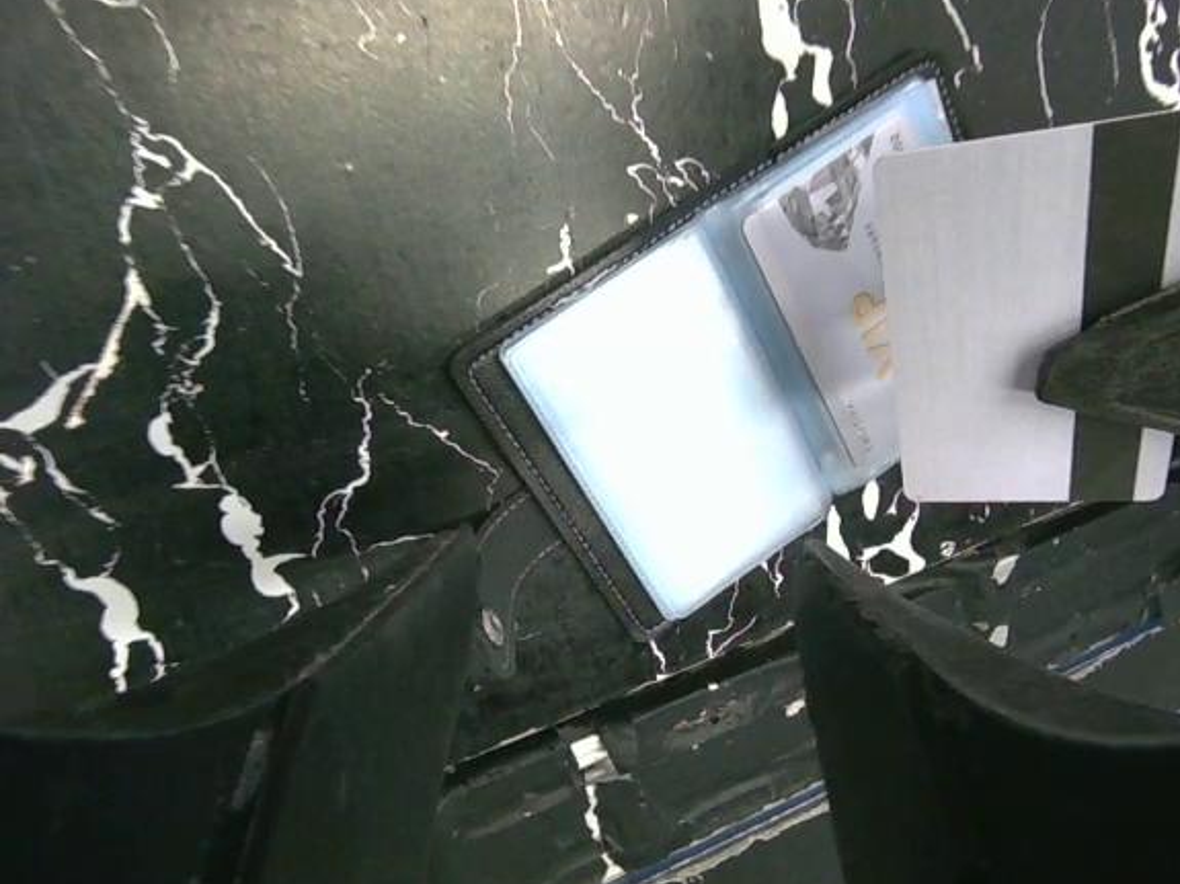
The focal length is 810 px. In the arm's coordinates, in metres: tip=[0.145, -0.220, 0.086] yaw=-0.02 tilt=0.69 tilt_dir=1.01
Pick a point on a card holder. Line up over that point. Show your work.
Card holder: at (686, 398)
Going straight down, the gripper lands at: (538, 456)
Error right in the picture: about 0.039 m
Error up in the picture: about 0.013 m
Picture right, in the arm's axes = (cos(yaw), sin(yaw)) = (cos(-0.02), sin(-0.02)) = (1.000, -0.020)
Picture up, in the arm's axes = (-sin(yaw), cos(yaw)) = (0.020, 1.000)
Move = error right * picture right + error up * picture up = 0.039 * (1.000, -0.020) + 0.013 * (0.020, 1.000) = (0.039, 0.012) m
Goal = tip + move = (0.145, -0.220) + (0.039, 0.012) = (0.184, -0.208) m
Distance to move = sqrt(0.039^2 + 0.012^2) = 0.041 m
Lined up already (within 0.02 m)? 0.041 >= 0.02, so no
